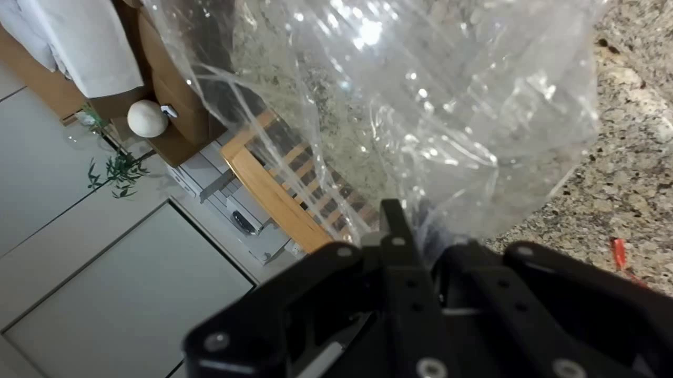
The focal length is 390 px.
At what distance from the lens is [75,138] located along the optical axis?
320.1 centimetres

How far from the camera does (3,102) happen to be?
3090mm

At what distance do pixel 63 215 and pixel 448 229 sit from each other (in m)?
3.716

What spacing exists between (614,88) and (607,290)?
331mm

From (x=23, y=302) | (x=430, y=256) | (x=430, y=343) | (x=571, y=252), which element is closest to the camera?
(x=430, y=343)

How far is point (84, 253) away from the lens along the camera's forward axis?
3.091 m

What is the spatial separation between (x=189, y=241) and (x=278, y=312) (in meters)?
3.502

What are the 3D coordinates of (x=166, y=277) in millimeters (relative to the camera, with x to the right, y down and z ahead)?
(-1440, 737, 3230)

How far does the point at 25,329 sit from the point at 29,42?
2135 mm

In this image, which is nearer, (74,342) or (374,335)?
(374,335)

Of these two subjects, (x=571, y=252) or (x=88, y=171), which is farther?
(x=88, y=171)

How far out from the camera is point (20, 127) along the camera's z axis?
309.7 centimetres

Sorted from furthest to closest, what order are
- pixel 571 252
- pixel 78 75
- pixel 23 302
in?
pixel 23 302
pixel 78 75
pixel 571 252

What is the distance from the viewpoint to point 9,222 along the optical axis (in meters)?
2.976

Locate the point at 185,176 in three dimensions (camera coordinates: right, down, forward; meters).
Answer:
(-1.186, -0.101, 2.987)

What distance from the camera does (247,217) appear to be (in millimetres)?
3081

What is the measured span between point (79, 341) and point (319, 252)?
144.35 inches

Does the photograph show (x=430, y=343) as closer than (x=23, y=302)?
Yes

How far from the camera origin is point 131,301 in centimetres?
312.5

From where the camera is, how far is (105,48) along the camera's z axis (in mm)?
2119

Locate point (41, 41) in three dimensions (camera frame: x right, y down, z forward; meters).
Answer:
(-2.195, -1.099, 2.851)

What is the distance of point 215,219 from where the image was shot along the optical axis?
3.368m

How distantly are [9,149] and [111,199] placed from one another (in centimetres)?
82.2
